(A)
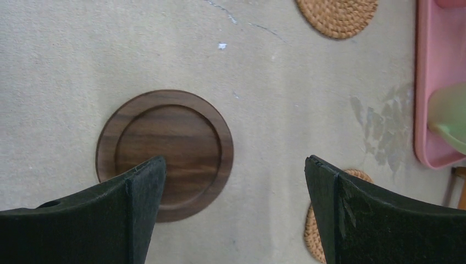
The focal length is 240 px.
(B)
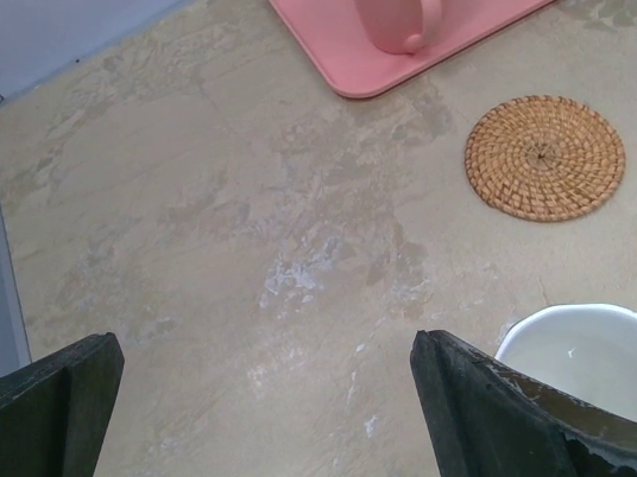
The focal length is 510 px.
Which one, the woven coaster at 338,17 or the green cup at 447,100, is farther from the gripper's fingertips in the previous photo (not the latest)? green cup
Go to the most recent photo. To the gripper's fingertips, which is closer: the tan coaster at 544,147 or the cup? cup
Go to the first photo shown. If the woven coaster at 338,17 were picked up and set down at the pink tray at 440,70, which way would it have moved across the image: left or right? right
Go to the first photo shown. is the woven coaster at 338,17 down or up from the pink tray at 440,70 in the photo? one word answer up
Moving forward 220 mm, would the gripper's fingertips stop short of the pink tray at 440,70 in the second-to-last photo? No
